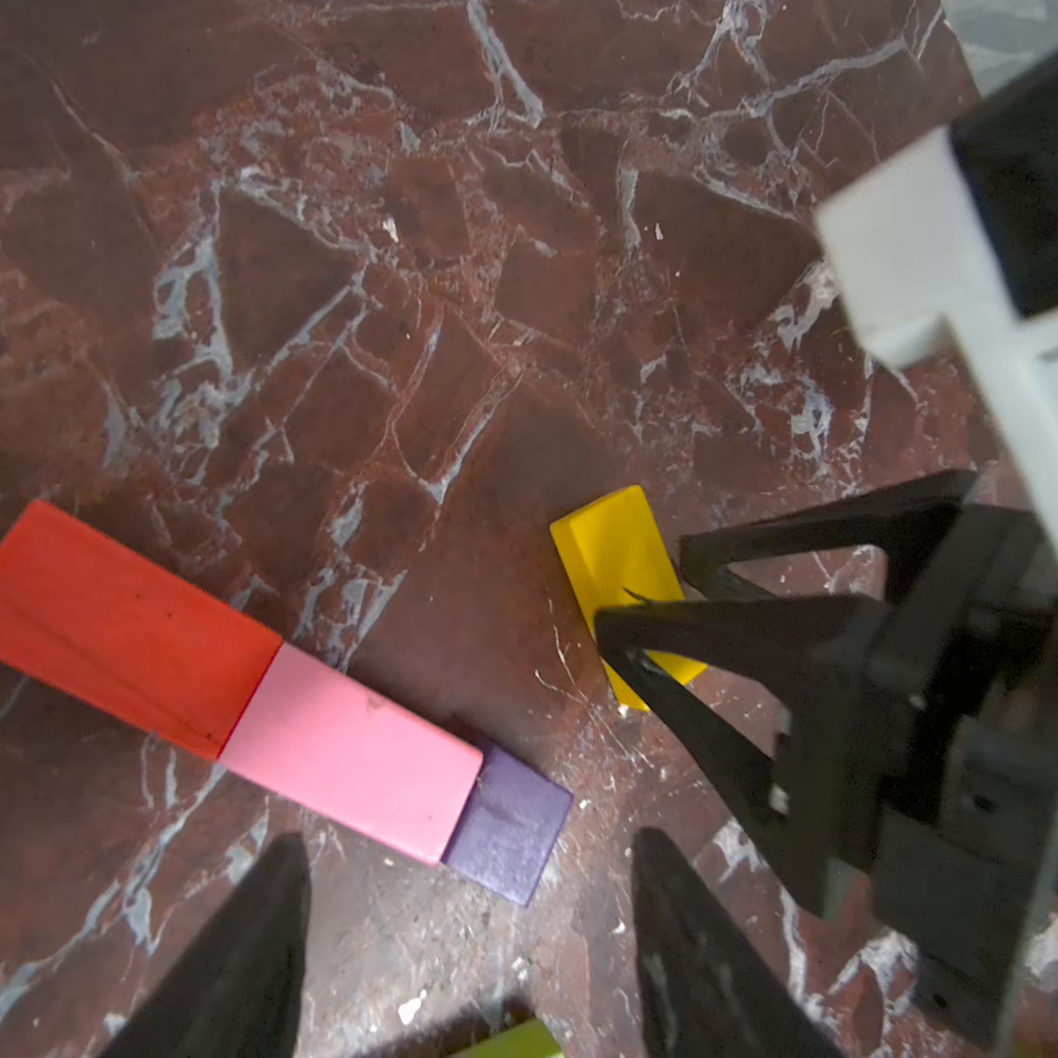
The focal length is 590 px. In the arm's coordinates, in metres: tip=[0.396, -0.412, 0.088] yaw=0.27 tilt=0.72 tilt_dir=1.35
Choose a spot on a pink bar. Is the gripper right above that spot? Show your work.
Pink bar: at (325, 743)
Spot straight below the gripper: (383, 780)
Gap right in the image ≈ -0.014 m
Gap up in the image ≈ 0.009 m
Image right, in the arm's axes = (cos(yaw), sin(yaw)) = (cos(0.27), sin(0.27)) = (0.964, 0.267)
Image up, in the arm's axes = (-sin(yaw), cos(yaw)) = (-0.267, 0.964)
Move = gap right × image right + gap up × image up = -0.014 × (0.964, 0.267) + 0.009 × (-0.267, 0.964) = (-0.016, 0.005) m
Target = tip + move = (0.396, -0.412) + (-0.016, 0.005) = (0.380, -0.407) m
Distance to move = √((-0.016)² + 0.005²) = 0.017 m
Lined up (within 0.02 m)? 0.017 < 0.02, so yes
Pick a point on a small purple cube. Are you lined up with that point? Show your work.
Small purple cube: at (502, 843)
Spot straight below the gripper: (383, 780)
Gap right in the image ≈ 0.032 m
Gap up in the image ≈ -0.018 m
Image right, in the arm's axes = (cos(yaw), sin(yaw)) = (cos(0.27), sin(0.27)) = (0.964, 0.267)
Image up, in the arm's axes = (-sin(yaw), cos(yaw)) = (-0.267, 0.964)
Move = gap right × image right + gap up × image up = 0.032 × (0.964, 0.267) + (-0.018) × (-0.267, 0.964) = (0.036, -0.009) m
Target = tip + move = (0.396, -0.412) + (0.036, -0.009) = (0.432, -0.421) m
Distance to move = √(0.036² + (-0.009)²) = 0.037 m
Lined up (within 0.02 m)? 0.037 ≥ 0.02, so no
